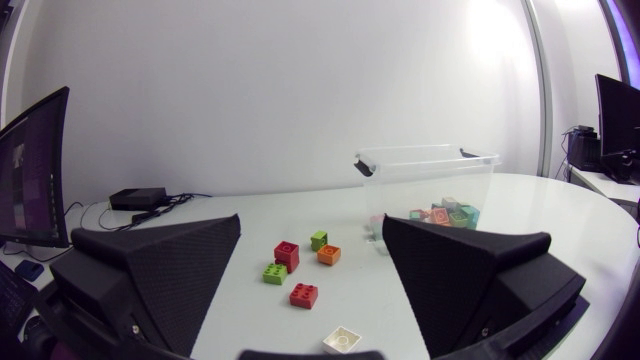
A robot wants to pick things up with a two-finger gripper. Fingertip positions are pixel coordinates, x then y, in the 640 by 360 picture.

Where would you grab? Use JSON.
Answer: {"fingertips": [[273, 258], [299, 267]]}

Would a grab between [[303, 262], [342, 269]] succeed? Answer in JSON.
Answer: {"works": false, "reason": "slips"}

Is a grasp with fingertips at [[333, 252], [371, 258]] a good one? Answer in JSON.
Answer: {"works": false, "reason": "finger_hits_object"}

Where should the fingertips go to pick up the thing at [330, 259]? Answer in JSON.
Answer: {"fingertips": [[311, 254], [347, 263]]}

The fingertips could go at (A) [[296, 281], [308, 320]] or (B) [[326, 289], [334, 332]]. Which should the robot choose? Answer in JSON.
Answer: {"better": "A", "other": "misses"}

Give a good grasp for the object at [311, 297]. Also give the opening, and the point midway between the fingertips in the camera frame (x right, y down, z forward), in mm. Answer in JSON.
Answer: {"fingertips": [[287, 294], [322, 301]], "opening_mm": 53, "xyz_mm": [-9, 195, 285]}

